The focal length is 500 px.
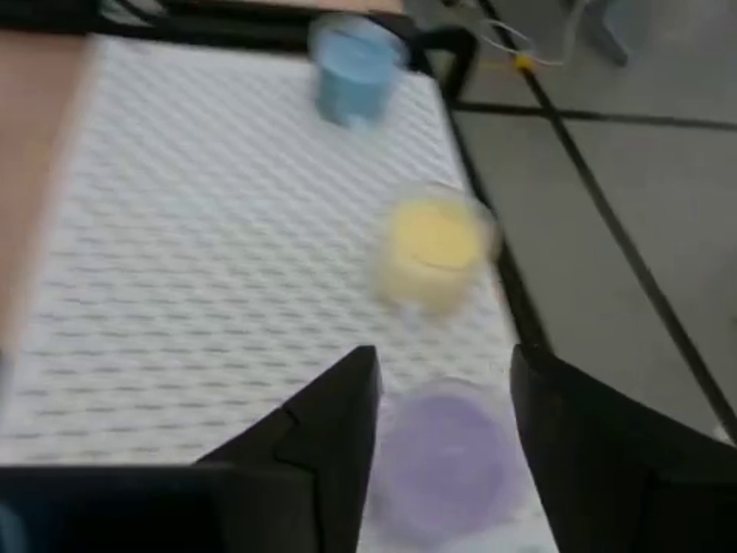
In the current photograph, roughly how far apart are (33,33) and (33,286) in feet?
1.452

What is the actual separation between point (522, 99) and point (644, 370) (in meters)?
1.243

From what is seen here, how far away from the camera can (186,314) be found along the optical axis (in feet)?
0.711

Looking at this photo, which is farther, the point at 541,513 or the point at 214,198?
the point at 214,198

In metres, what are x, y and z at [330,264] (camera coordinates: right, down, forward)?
(-0.018, -0.006, 0.246)

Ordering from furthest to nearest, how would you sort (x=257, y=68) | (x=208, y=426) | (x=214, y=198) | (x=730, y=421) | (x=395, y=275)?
1. (x=730, y=421)
2. (x=257, y=68)
3. (x=214, y=198)
4. (x=395, y=275)
5. (x=208, y=426)

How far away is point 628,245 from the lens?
5.573 feet

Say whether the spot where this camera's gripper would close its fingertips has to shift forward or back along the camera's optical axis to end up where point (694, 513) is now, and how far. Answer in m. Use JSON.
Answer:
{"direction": "back", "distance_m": 0.060}

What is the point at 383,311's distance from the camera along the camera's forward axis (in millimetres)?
236

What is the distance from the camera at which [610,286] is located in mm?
1546

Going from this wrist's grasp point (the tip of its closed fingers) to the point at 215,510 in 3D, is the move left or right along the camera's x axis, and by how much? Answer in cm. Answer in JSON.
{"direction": "left", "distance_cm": 2.7}

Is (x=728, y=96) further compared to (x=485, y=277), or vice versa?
(x=728, y=96)

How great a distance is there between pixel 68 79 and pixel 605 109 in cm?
225.6

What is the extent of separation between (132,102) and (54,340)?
15.1cm

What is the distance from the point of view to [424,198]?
0.229 meters

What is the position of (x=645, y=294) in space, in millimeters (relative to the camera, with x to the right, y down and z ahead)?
(899, 57, 1562)

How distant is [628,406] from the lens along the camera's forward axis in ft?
0.237

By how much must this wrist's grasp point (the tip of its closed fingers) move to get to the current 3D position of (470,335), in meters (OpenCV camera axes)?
(0.033, 0.009, 0.128)

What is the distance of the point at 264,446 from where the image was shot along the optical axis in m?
0.063

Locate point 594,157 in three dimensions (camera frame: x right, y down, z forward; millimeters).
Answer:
(920, -483, 1971)

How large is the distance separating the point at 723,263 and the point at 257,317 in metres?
2.050

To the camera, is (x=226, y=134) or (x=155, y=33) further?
(x=155, y=33)

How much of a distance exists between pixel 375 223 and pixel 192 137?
0.112m

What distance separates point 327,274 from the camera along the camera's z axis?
0.243 meters

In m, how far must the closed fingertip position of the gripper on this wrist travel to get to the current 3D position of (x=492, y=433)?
0.092

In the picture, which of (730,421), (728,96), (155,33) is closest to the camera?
(155,33)

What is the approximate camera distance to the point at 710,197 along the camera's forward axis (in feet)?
6.509
